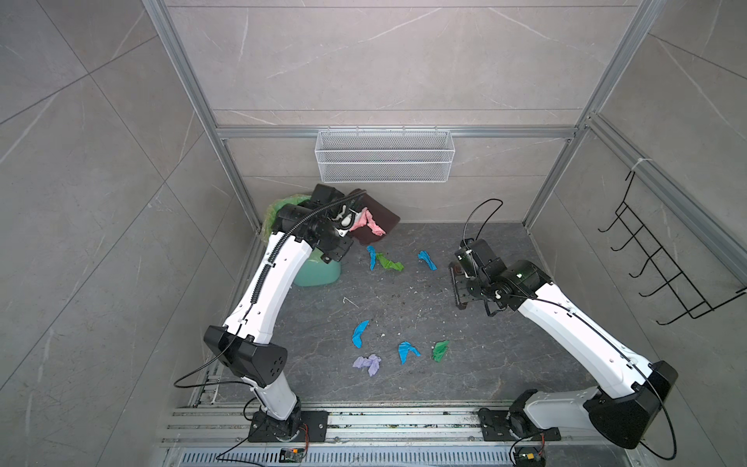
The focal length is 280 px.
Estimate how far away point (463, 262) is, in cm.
58.5
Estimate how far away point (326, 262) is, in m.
0.745
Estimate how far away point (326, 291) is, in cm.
102.1
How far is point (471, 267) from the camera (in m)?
0.576
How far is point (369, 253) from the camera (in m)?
1.124
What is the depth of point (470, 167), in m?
1.052
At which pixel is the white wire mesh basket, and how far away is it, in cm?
(341, 157), 91.3 cm
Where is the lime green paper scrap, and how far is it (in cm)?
(396, 265), 106.9 cm
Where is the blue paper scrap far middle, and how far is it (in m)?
(423, 255), 1.107 m
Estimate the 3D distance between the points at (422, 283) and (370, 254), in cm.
23.2
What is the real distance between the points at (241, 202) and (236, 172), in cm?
13.5
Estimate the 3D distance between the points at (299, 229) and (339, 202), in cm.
8.4
